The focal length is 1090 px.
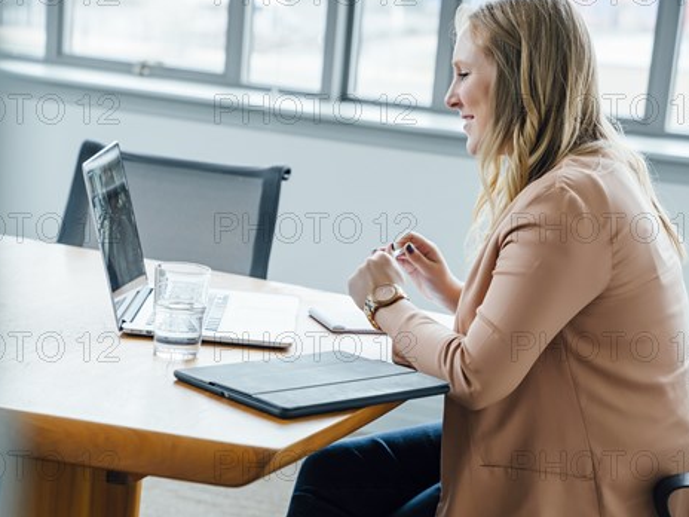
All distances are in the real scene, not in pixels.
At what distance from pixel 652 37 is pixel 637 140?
319 millimetres

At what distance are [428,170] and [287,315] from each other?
60.2 inches

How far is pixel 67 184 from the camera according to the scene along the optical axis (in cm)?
374

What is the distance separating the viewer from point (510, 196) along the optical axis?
1.57 m

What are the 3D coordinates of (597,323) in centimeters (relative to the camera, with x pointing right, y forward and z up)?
(33, 143, -8)

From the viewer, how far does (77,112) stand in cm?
372

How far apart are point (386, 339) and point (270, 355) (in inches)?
9.2

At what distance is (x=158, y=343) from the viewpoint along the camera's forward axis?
1.53 metres

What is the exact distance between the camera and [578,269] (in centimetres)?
138

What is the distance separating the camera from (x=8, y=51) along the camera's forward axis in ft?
0.88

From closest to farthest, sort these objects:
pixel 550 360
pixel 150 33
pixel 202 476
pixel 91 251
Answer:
pixel 202 476 < pixel 550 360 < pixel 91 251 < pixel 150 33

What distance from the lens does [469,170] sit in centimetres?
320

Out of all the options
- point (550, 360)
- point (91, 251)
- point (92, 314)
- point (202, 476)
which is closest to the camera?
point (202, 476)

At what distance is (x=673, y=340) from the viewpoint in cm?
147

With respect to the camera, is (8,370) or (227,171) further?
(227,171)

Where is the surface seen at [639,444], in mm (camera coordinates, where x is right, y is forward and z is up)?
(392, 1443, -248)

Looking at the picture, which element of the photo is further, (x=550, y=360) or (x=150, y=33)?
(x=150, y=33)

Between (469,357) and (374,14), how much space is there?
2.37 meters

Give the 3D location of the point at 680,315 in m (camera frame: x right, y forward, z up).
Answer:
(0.46, 1.49, -0.08)

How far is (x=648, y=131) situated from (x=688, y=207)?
0.38m

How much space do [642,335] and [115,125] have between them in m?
2.58

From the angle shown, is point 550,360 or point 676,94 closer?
point 550,360

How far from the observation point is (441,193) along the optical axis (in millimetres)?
3248
